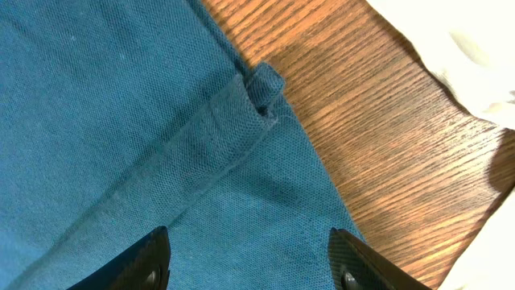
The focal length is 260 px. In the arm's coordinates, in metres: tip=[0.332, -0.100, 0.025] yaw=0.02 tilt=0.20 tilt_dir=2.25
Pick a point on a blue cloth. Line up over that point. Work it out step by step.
Blue cloth: at (154, 139)
Where the gripper would land: (263, 199)
Offset right in the picture: about -0.054 m
Offset up in the picture: about 0.027 m
Picture right, in the arm's axes = (cos(yaw), sin(yaw)) = (cos(0.02), sin(0.02)) = (1.000, 0.020)
Picture up, in the arm's axes = (-sin(yaw), cos(yaw)) = (-0.020, 1.000)
Move = offset right * picture right + offset up * picture up = -0.054 * (1.000, 0.020) + 0.027 * (-0.020, 1.000) = (-0.055, 0.026) m
Target = tip + move = (0.332, -0.100) + (-0.055, 0.026) = (0.277, -0.074) m
Length of the move = sqrt((-0.055)^2 + 0.026^2) = 0.061 m
Lined up before the move (within 0.02 m)? 0.061 >= 0.02, so no
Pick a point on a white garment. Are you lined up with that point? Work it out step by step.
White garment: at (459, 31)
Where the gripper would land: (263, 199)
Offset right in the picture: about 0.071 m
Offset up in the picture: about 0.074 m
Picture right, in the arm's axes = (cos(yaw), sin(yaw)) = (cos(0.02), sin(0.02)) = (1.000, 0.020)
Picture up, in the arm's axes = (-sin(yaw), cos(yaw)) = (-0.020, 1.000)
Move = offset right * picture right + offset up * picture up = 0.071 * (1.000, 0.020) + 0.074 * (-0.020, 1.000) = (0.070, 0.075) m
Target = tip + move = (0.332, -0.100) + (0.070, 0.075) = (0.402, -0.025) m
Length of the move = sqrt(0.070^2 + 0.075^2) = 0.103 m
Lined up (within 0.02 m)? 0.103 >= 0.02, so no
